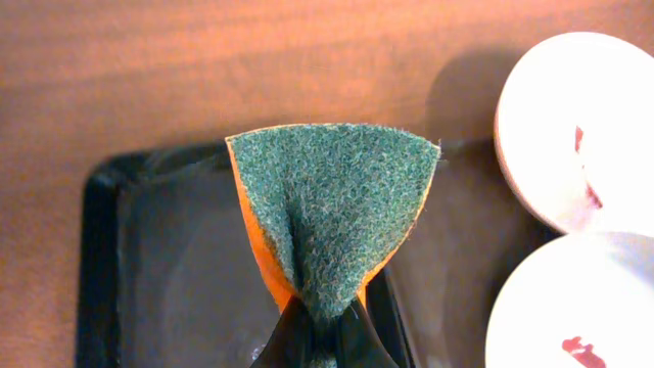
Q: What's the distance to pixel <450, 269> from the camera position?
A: 10.2 inches
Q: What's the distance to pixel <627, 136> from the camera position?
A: 11.9 inches
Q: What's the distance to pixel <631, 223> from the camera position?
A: 10.9 inches
